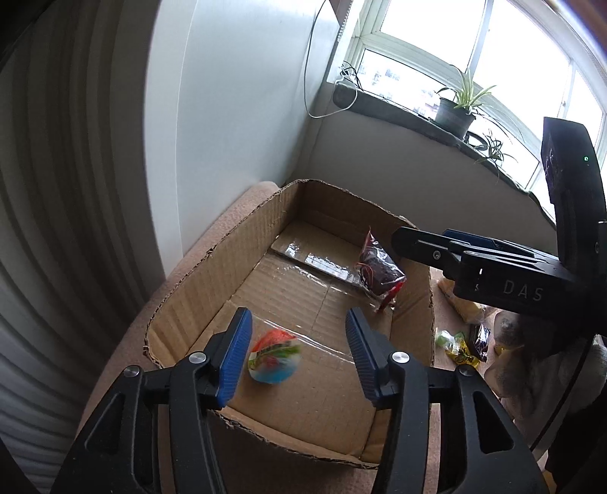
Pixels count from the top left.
Is the distance from the camera to the spot at (324, 387) smaller than the distance from the camera to the spot at (281, 63)?

yes

quick q: the open cardboard box at (189, 288) under 10cm from the cam?

no

Estimate how far the open cardboard box at (189, 288) lies from the spot at (447, 110) in the physical scene. Tell me briefly.

The estimated distance from the open cardboard box at (189, 288) to the spot at (447, 110) is 87.7cm.

